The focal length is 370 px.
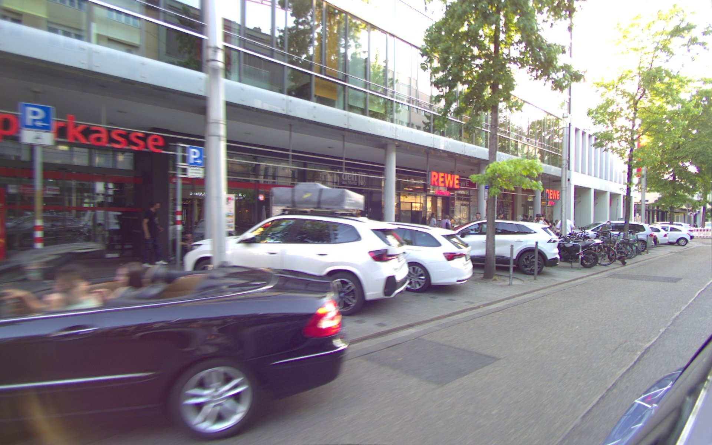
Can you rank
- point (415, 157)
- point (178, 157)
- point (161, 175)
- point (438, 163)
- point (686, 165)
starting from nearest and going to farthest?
1. point (178, 157)
2. point (161, 175)
3. point (415, 157)
4. point (438, 163)
5. point (686, 165)

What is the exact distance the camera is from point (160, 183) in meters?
10.8

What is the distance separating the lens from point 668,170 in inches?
1122

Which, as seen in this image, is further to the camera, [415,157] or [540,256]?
[415,157]

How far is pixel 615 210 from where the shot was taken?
31964mm

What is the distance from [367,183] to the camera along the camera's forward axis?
16624mm

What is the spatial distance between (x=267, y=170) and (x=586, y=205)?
22.9m

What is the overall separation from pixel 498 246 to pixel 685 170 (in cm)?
2624

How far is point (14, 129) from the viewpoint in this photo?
655 centimetres

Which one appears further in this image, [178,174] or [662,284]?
[662,284]

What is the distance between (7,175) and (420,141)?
40.3 ft

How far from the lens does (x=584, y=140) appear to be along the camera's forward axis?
81.1ft

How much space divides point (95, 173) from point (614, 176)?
114 feet

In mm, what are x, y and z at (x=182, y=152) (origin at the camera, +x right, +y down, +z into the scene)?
(-3954, -1477, 8619)

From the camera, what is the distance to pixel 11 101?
8441mm

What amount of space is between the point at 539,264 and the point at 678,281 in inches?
125

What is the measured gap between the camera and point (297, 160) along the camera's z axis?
565 inches

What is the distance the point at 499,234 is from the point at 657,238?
17807 millimetres

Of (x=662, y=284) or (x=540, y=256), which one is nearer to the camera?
(x=662, y=284)

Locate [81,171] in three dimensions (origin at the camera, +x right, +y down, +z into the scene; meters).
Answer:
(-7.85, -1.31, 10.72)

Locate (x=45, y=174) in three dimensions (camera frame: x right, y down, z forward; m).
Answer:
(-8.49, -1.16, 10.21)

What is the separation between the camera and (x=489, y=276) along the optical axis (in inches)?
396

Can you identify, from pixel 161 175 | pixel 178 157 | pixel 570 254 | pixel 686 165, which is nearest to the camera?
pixel 178 157
